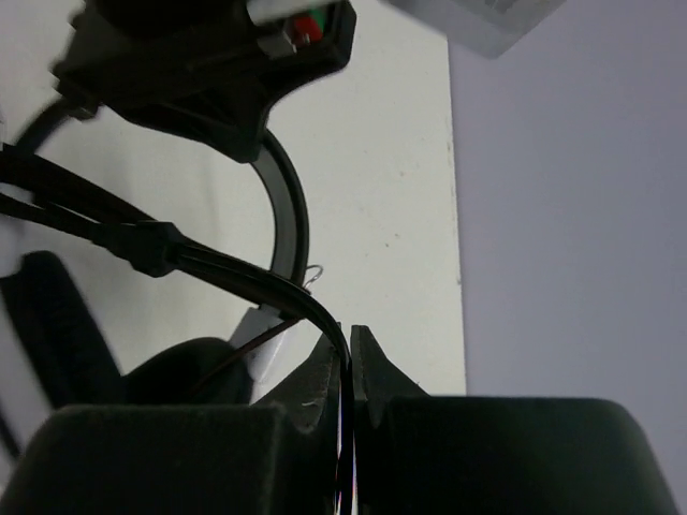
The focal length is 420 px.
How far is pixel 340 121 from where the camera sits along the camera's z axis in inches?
20.38

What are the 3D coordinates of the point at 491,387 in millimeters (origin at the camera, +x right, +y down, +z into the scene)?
(255, 228, 752)

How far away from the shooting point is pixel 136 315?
13.46 inches

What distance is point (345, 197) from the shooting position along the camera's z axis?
52.7 centimetres

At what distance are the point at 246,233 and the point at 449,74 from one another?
0.494m

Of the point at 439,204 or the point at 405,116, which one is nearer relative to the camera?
the point at 405,116

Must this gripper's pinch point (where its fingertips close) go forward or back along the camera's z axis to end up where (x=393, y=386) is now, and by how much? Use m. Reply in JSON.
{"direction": "back", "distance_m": 0.063}

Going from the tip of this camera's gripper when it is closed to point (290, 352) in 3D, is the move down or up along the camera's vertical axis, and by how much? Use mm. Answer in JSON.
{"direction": "down", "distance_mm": 78}

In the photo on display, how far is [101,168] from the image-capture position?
0.320 meters

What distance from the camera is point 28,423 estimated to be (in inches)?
6.16

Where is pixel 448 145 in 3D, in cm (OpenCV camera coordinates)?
(16.9, -19.6, 71.6)

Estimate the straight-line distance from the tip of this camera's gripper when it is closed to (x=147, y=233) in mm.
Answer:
80

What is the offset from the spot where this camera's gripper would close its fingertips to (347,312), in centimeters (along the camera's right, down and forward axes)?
(0.0, 4.2, 38.4)

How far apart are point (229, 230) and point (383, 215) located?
0.246 meters

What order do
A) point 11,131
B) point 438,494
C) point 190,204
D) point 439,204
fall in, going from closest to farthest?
point 438,494 → point 11,131 → point 190,204 → point 439,204

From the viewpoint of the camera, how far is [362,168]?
550 millimetres

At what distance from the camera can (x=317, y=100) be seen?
19.18 inches

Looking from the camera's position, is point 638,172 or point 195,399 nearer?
point 195,399

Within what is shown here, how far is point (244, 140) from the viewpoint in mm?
207

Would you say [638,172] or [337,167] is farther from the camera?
[638,172]

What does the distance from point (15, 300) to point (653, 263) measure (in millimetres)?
673

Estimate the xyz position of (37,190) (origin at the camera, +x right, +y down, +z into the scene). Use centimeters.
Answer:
(-12.1, -2.7, 16.2)

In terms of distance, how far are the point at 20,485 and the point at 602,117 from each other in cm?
69.5

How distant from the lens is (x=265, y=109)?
18.1 cm

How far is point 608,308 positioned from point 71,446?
2.305ft

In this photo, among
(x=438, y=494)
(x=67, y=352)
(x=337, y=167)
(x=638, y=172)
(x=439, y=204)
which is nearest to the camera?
(x=438, y=494)

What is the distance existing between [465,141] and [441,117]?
58mm
